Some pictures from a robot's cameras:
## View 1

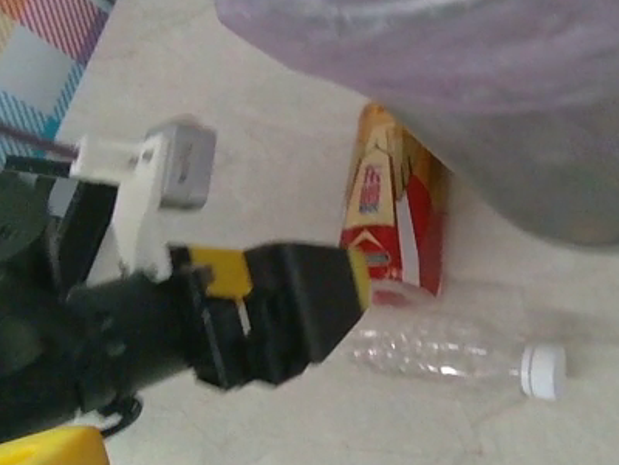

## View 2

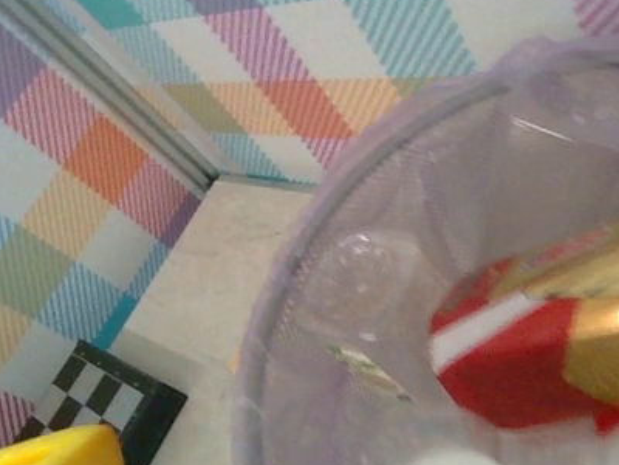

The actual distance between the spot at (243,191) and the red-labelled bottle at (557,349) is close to 26 inches.
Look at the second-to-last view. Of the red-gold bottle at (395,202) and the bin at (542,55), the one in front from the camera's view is the bin.
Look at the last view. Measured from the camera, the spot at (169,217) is 36 inches away.
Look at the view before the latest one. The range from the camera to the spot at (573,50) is 6 inches.
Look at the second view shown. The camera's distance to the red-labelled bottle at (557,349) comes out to 8 inches.
